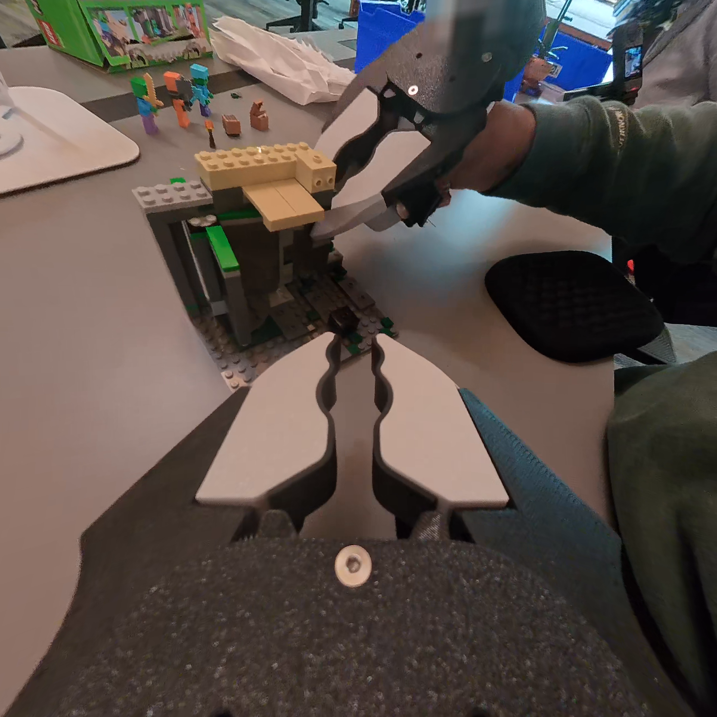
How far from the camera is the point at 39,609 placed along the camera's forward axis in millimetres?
122

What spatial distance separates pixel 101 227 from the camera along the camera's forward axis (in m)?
0.239

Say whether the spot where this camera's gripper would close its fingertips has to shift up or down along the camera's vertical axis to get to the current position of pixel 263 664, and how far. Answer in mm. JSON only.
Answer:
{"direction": "down", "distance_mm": 49}

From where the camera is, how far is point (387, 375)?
100 millimetres

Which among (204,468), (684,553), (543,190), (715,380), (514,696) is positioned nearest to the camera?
(514,696)

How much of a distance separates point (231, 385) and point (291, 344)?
0.048m

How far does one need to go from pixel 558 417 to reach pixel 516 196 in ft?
0.643

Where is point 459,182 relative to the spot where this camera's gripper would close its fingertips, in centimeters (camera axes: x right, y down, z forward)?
(8.4, -13.5, 10.4)

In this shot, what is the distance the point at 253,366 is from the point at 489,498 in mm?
168

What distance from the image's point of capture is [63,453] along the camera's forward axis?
15.2 centimetres

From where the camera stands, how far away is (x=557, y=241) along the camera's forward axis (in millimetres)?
386

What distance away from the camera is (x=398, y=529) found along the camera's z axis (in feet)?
0.543

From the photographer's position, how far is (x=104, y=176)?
0.891 feet

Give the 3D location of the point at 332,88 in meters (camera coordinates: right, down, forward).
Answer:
(-0.038, -0.403, 0.449)

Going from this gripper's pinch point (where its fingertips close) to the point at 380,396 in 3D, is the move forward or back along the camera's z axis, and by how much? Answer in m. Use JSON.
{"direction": "back", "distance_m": 0.041}

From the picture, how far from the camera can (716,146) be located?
0.238 m

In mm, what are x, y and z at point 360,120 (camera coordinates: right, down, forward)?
(2, -156, 198)

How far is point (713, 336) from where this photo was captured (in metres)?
1.664

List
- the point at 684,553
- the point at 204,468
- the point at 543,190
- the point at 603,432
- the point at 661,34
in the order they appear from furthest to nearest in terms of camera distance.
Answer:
the point at 661,34
the point at 543,190
the point at 603,432
the point at 684,553
the point at 204,468

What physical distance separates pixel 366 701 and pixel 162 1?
0.674 meters

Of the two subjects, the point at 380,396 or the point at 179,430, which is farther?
the point at 179,430

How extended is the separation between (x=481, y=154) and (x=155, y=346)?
268mm

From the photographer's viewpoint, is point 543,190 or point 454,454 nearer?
point 454,454

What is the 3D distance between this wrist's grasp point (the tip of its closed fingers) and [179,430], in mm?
115

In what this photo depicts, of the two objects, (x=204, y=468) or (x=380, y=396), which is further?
(x=380, y=396)

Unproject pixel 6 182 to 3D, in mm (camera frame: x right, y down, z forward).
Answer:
(-278, -139, 237)

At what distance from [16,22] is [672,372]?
3589 mm
